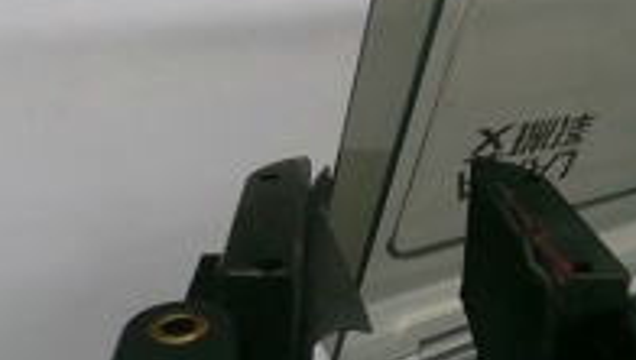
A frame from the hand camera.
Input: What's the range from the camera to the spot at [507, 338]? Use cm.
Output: 8.5 centimetres
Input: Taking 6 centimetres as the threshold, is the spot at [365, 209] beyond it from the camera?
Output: Yes
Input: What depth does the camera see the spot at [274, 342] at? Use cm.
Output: 7.6 centimetres
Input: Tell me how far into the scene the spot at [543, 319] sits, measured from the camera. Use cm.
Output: 7.5 centimetres
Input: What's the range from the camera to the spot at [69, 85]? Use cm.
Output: 18.0 centimetres
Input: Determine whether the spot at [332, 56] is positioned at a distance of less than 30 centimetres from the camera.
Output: Yes
